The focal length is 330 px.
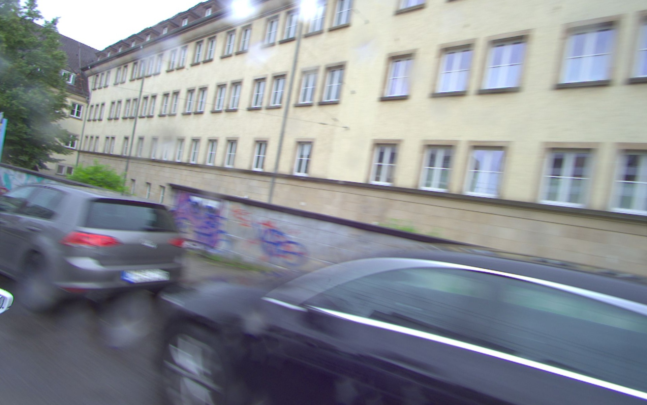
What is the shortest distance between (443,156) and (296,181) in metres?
7.78

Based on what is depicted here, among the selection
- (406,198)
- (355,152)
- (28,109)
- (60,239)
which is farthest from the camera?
(28,109)

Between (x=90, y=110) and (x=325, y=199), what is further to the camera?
(x=90, y=110)

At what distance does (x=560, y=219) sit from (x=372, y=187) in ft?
22.8

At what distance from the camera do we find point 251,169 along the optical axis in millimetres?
20686

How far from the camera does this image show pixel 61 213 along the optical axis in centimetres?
396

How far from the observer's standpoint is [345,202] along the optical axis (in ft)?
51.8

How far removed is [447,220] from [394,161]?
585cm

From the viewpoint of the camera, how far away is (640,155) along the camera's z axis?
982cm

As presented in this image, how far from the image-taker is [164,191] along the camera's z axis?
28.5 meters

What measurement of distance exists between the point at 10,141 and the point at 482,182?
25.8m

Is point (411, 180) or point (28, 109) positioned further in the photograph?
point (28, 109)

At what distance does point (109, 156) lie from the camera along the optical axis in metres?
36.2

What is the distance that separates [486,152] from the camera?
45.4ft

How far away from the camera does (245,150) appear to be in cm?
2118

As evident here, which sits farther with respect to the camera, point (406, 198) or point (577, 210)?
point (406, 198)

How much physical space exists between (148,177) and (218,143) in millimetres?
10662

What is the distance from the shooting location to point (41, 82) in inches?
798

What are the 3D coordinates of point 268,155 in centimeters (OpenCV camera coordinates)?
(-337, -318, 1970)

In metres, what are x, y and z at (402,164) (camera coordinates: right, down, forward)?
(3.30, -1.94, 14.18)

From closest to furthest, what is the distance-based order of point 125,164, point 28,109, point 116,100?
point 28,109, point 125,164, point 116,100

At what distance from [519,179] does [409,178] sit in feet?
13.3

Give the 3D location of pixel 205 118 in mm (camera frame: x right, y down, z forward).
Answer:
(-8842, -6630, 24650)
